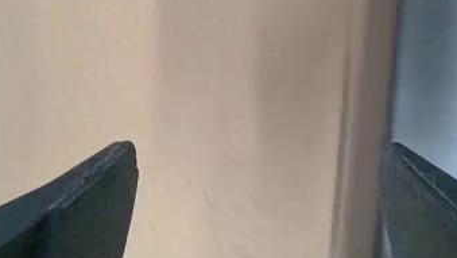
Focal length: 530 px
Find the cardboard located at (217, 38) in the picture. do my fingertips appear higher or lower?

lower

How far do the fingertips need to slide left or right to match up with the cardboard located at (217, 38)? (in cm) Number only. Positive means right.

-1.5

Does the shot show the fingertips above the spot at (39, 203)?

yes

